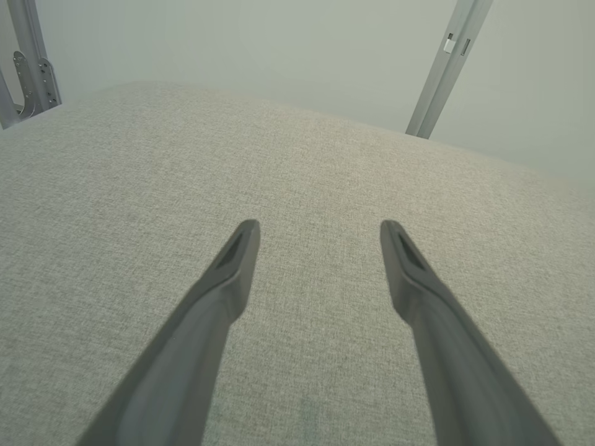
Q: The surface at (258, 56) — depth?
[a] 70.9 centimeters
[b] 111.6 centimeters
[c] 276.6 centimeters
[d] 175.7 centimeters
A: [a]
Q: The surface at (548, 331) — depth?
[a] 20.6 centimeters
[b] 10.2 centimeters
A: [a]
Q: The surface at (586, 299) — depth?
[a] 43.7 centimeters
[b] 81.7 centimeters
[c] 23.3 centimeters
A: [c]
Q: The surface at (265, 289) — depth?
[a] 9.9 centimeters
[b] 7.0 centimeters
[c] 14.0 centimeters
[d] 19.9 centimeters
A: [d]
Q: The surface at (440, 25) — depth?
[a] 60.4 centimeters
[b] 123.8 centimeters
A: [a]
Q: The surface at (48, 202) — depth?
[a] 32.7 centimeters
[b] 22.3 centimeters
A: [b]
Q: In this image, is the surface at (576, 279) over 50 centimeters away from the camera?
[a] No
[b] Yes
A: [a]
